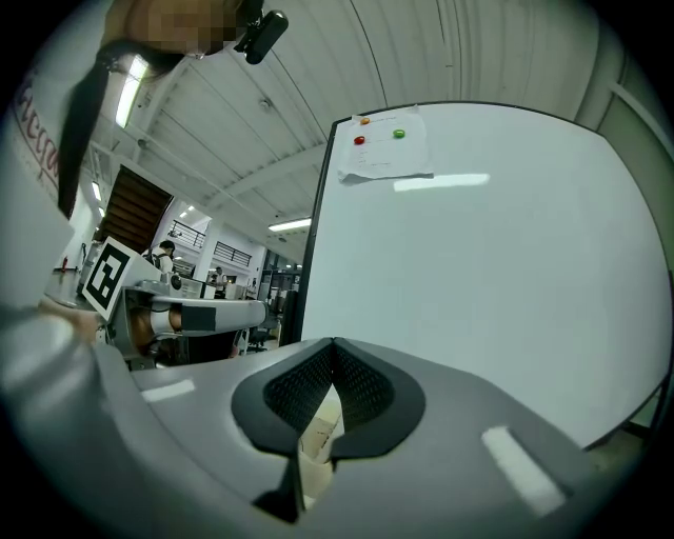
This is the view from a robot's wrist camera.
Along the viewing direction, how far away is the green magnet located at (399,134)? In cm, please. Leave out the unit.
30.2
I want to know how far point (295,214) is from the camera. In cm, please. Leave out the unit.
300.4
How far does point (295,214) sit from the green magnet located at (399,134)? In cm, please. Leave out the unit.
296.3
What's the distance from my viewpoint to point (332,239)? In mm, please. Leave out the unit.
294
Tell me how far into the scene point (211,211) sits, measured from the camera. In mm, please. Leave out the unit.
2502
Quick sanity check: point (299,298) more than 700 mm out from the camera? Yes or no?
no
